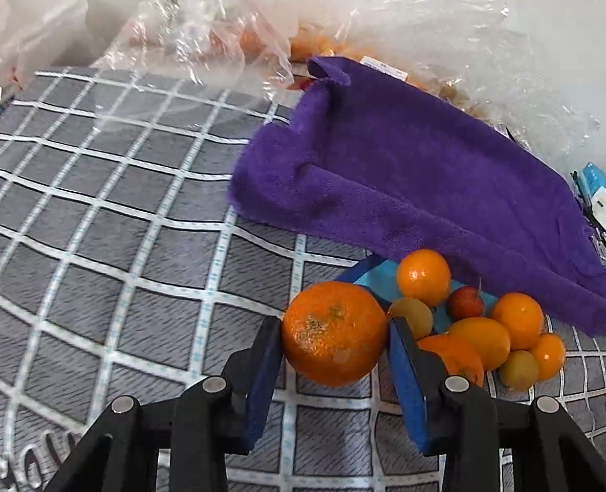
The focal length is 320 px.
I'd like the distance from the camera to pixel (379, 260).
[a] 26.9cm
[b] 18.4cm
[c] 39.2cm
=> b
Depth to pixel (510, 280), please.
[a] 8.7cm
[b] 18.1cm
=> b
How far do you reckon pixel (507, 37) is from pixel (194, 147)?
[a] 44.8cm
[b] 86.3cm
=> a
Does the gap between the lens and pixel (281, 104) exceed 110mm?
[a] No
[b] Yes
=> b
